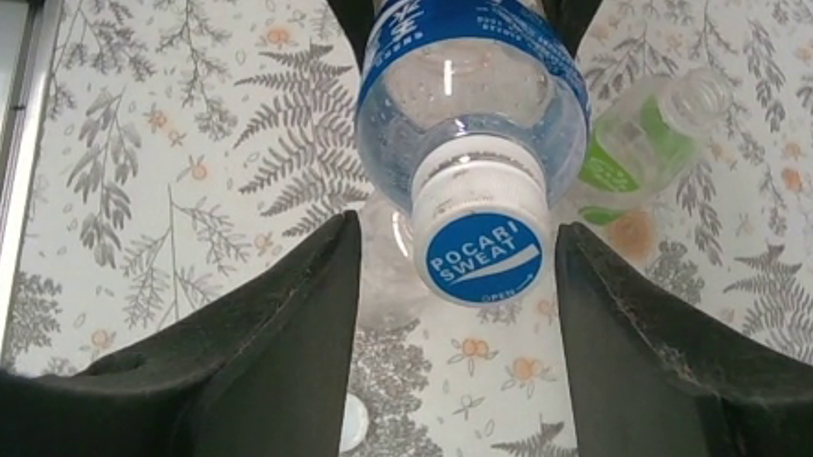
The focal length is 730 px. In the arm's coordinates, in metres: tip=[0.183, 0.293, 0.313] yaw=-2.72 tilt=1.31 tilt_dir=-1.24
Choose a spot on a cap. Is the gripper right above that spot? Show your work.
Cap: pixel (476, 249)
Spot straight below the gripper: (457, 237)
Error right in the picture: about 0.005 m
Error up in the picture: about -0.001 m
Picture right, in the arm's axes = (cos(yaw), sin(yaw)) = (cos(-2.72), sin(-2.72)) = (-0.912, -0.409)
Picture up, in the arm's axes = (-sin(yaw), cos(yaw)) = (0.409, -0.912)
Move = error right * picture right + error up * picture up = 0.005 * (-0.912, -0.409) + (-0.001) * (0.409, -0.912) = (-0.005, -0.001) m
Target = tip + move = (0.183, 0.293) + (-0.005, -0.001) = (0.178, 0.292) m
Distance to move = sqrt((-0.005)^2 + (-0.001)^2) = 0.005 m
Lined up (within 0.02 m)? 0.005 < 0.02, so yes
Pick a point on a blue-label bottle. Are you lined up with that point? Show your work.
Blue-label bottle: pixel (465, 74)
Spot straight below the gripper: (457, 237)
Error right in the picture: about 0.004 m
Error up in the picture: about 0.044 m
Picture right, in the arm's axes = (cos(yaw), sin(yaw)) = (cos(-2.72), sin(-2.72)) = (-0.912, -0.409)
Picture up, in the arm's axes = (-sin(yaw), cos(yaw)) = (0.409, -0.912)
Move = error right * picture right + error up * picture up = 0.004 * (-0.912, -0.409) + 0.044 * (0.409, -0.912) = (0.014, -0.042) m
Target = tip + move = (0.183, 0.293) + (0.014, -0.042) = (0.197, 0.251) m
Distance to move = sqrt(0.014^2 + (-0.042)^2) = 0.044 m
Lined up (within 0.02 m)? 0.044 >= 0.02, so no
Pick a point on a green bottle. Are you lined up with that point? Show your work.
Green bottle: pixel (648, 144)
Spot straight below the gripper: (457, 237)
Error right in the picture: about 0.168 m
Error up in the picture: about 0.122 m
Picture right, in the arm's axes = (cos(yaw), sin(yaw)) = (cos(-2.72), sin(-2.72)) = (-0.912, -0.409)
Picture up, in the arm's axes = (-sin(yaw), cos(yaw)) = (0.409, -0.912)
Move = error right * picture right + error up * picture up = 0.168 * (-0.912, -0.409) + 0.122 * (0.409, -0.912) = (-0.103, -0.180) m
Target = tip + move = (0.183, 0.293) + (-0.103, -0.180) = (0.080, 0.113) m
Distance to move = sqrt((-0.103)^2 + (-0.180)^2) = 0.207 m
Lined up (within 0.02 m)? 0.207 >= 0.02, so no
